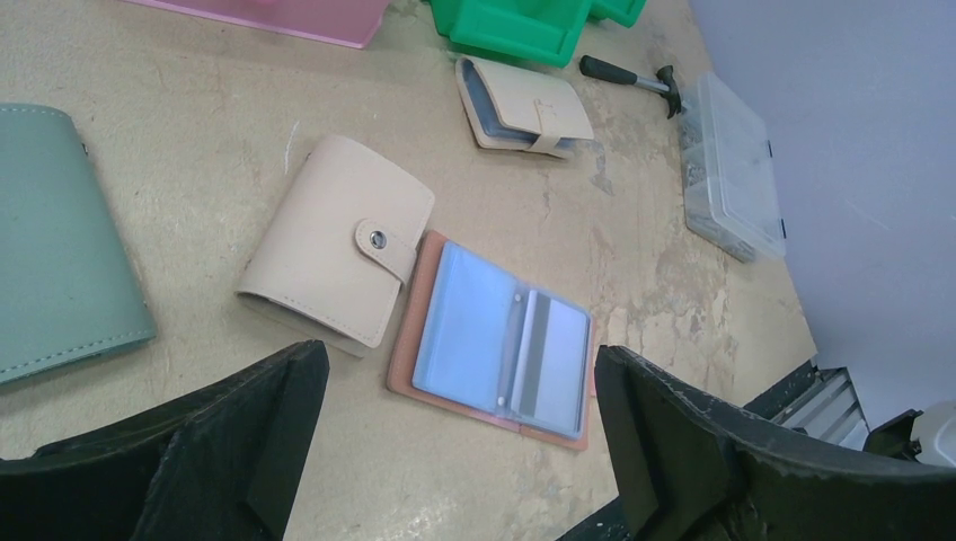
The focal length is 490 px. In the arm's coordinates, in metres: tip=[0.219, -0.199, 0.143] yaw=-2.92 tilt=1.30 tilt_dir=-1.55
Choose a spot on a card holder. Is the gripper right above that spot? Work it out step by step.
Card holder: at (74, 312)
Spot straight below the gripper: (319, 403)
Gap right in the image ~ -0.105 m
Gap up in the image ~ 0.022 m
Image right, in the arm's axes = (cos(yaw), sin(yaw)) = (cos(-2.92), sin(-2.92)) = (-0.976, -0.220)
Image up, in the arm's axes = (-sin(yaw), cos(yaw)) = (0.220, -0.976)
Move = gap right * image right + gap up * image up = -0.105 * (-0.976, -0.220) + 0.022 * (0.220, -0.976) = (0.107, 0.002) m
New position = tip + move = (0.219, -0.199) + (0.107, 0.002) = (0.326, -0.197) m
Length of the move = sqrt(0.107**2 + 0.002**2) = 0.107 m
Lined up (within 0.02 m)? 0.107 >= 0.02, so no
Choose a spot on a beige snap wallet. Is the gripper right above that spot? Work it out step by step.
Beige snap wallet: at (329, 267)
Spot straight below the gripper: (319, 403)
Gap right in the image ~ -0.013 m (as if seen from straight overhead; perspective puts the point's pixel right of the landing spot)
Gap up in the image ~ 0.061 m
Image right, in the arm's axes = (cos(yaw), sin(yaw)) = (cos(-2.92), sin(-2.92)) = (-0.976, -0.220)
Image up, in the arm's axes = (-sin(yaw), cos(yaw)) = (0.220, -0.976)
Move = gap right * image right + gap up * image up = -0.013 * (-0.976, -0.220) + 0.061 * (0.220, -0.976) = (0.026, -0.057) m
New position = tip + move = (0.219, -0.199) + (0.026, -0.057) = (0.245, -0.256) m
Length of the move = sqrt(0.026**2 + (-0.057)**2) = 0.063 m
Lined up (within 0.02 m)? 0.063 >= 0.02, so no
